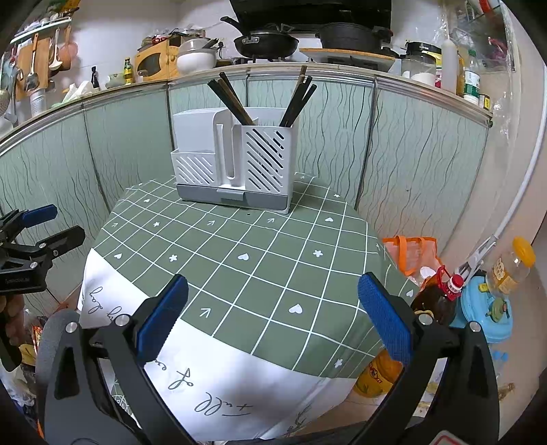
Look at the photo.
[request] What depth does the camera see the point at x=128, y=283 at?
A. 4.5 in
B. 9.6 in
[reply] B
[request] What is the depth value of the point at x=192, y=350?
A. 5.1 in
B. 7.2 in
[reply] B
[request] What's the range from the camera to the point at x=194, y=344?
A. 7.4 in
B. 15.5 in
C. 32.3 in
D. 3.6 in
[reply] A
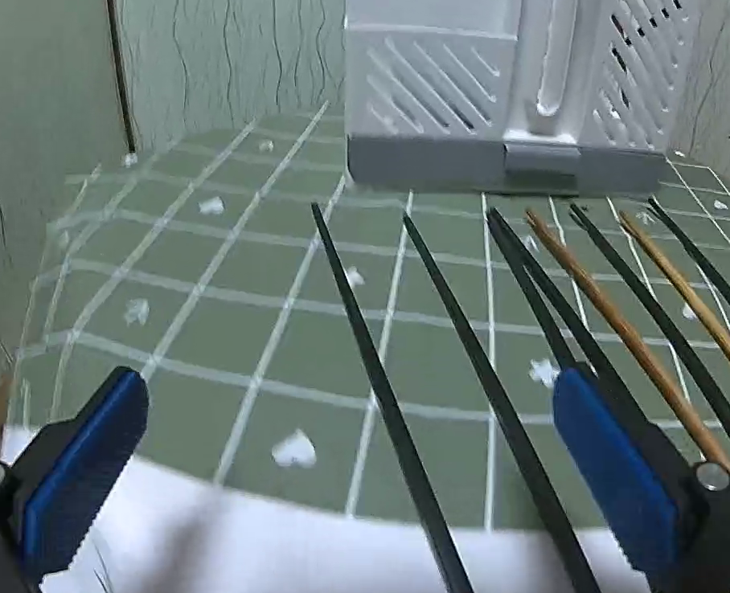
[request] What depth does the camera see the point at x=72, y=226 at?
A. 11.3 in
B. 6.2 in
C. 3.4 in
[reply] A
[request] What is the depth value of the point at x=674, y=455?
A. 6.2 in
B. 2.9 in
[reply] B
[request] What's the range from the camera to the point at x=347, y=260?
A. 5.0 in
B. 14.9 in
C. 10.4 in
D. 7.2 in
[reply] C
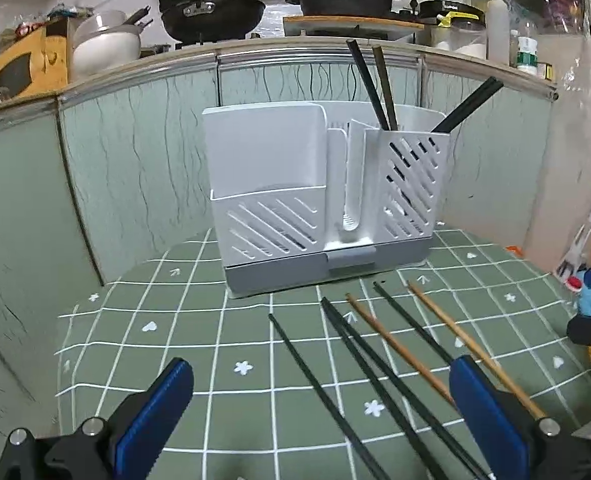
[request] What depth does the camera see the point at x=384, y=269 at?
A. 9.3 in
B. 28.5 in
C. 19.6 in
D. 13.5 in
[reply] D
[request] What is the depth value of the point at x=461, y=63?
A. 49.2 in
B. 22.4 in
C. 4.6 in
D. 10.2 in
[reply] B
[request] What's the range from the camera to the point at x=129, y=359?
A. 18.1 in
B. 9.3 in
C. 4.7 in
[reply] B
